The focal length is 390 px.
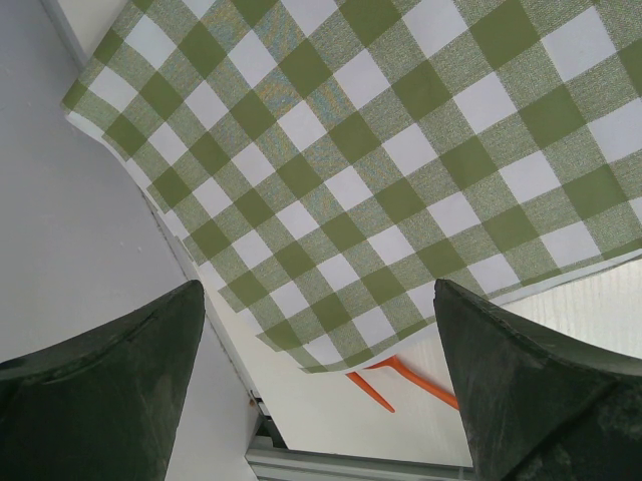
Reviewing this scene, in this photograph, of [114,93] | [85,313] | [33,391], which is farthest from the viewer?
[85,313]

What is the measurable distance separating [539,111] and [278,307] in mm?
233

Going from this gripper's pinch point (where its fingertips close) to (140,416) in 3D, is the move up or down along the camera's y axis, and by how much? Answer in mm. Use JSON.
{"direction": "down", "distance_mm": 25}

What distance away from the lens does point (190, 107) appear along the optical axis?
273 mm

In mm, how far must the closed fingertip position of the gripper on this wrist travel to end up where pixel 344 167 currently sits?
129

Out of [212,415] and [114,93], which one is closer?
[114,93]

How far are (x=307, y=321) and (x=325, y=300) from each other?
0.028 meters

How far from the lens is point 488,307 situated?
0.368 feet

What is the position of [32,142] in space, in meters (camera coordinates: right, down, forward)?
(-0.230, -0.078, 0.305)

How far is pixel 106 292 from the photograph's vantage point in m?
0.349

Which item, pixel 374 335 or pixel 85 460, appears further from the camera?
pixel 374 335

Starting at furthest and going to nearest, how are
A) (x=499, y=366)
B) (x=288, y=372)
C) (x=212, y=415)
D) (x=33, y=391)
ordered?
1. (x=212, y=415)
2. (x=288, y=372)
3. (x=499, y=366)
4. (x=33, y=391)

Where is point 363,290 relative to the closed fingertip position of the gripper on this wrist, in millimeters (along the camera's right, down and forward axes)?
(33, 19, 151)

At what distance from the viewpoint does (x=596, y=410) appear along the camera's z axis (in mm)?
62

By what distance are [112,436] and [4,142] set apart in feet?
0.995

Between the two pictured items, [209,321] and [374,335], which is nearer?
[374,335]

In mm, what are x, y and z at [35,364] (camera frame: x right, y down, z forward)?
(-54, 23, 73)

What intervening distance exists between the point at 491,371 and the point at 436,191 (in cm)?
16.2

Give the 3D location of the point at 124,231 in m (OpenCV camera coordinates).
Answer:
(-0.191, -0.009, 0.372)

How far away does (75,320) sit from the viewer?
0.321 meters

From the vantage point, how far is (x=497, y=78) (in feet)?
0.678

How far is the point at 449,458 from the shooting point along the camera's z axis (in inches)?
14.42

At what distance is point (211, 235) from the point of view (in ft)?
1.051

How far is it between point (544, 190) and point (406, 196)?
0.080 m

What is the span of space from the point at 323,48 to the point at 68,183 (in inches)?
9.73

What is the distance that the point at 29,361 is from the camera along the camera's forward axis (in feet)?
0.251

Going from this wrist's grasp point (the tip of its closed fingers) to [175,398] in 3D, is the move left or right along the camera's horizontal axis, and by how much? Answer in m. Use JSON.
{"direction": "left", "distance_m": 0.044}
